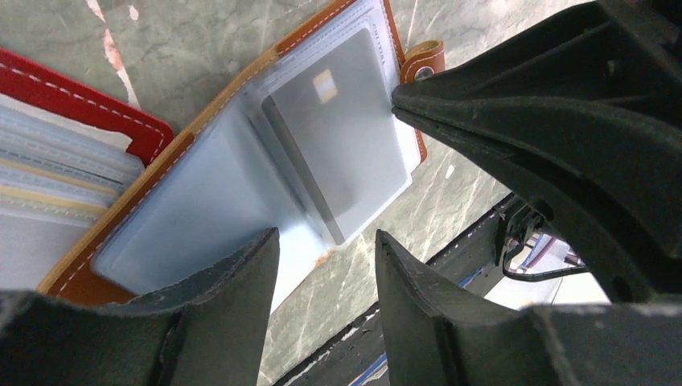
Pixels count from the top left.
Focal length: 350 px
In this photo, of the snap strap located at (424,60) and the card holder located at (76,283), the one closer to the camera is the card holder.
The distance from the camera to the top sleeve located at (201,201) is 10.7 cm.
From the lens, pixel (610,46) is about 10.6 cm away.
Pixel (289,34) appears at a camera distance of 12.6 cm.
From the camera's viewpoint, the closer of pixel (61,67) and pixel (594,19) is pixel (61,67).
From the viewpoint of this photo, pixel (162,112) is 10.8 cm away.
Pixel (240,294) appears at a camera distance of 9.2 cm.
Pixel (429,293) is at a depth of 8.1 cm.
